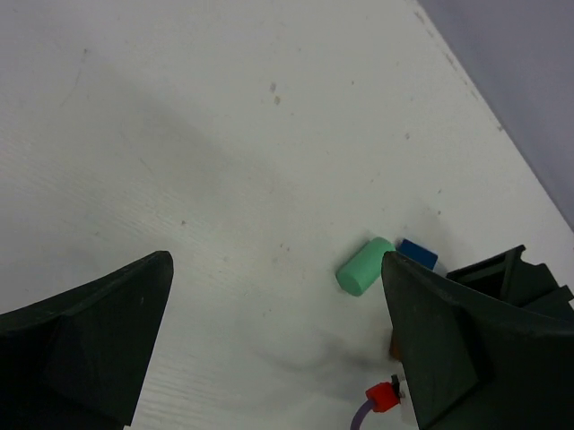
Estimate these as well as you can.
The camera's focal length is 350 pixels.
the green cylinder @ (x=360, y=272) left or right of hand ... Right.
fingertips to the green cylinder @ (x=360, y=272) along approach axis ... 9.9 cm.
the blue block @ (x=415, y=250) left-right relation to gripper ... Right.
